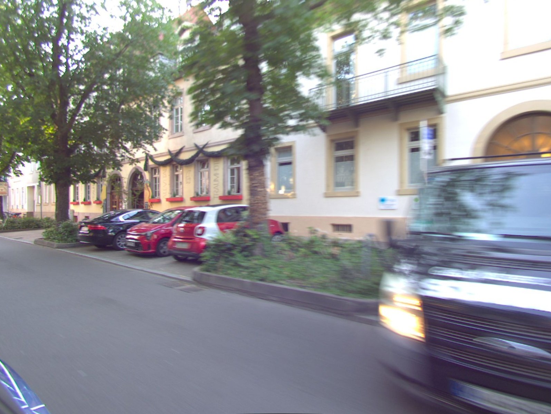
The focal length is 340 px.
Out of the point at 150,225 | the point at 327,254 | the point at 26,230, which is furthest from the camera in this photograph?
the point at 26,230

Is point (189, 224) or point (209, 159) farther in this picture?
point (209, 159)

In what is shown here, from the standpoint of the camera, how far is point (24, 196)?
40373 mm

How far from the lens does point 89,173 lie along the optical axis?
15.3m

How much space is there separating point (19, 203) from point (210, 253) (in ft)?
144

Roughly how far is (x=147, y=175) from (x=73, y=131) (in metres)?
8.46

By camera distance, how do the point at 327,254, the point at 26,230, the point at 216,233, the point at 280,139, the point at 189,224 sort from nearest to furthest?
the point at 280,139, the point at 216,233, the point at 327,254, the point at 189,224, the point at 26,230

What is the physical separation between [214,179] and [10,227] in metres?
14.6

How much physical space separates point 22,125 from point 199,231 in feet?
30.3

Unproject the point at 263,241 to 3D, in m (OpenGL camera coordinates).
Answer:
(-0.25, -0.70, -7.22)

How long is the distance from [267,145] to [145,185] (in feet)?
54.5

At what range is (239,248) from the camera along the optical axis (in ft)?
24.3

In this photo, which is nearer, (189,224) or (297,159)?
(189,224)

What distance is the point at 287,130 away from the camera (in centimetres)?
646

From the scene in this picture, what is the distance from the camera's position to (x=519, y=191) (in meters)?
3.57

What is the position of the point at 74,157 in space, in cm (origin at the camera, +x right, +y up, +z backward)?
(-789, 190, -1365)

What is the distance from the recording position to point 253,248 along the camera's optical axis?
7.26 metres

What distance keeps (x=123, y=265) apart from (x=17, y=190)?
4348 centimetres

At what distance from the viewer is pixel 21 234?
20183 millimetres

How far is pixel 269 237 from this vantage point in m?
7.30

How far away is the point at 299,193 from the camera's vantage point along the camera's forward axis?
13.8 m

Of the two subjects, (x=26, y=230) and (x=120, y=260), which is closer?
(x=120, y=260)

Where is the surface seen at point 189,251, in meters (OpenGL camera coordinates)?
(-2.21, -1.10, -8.85)
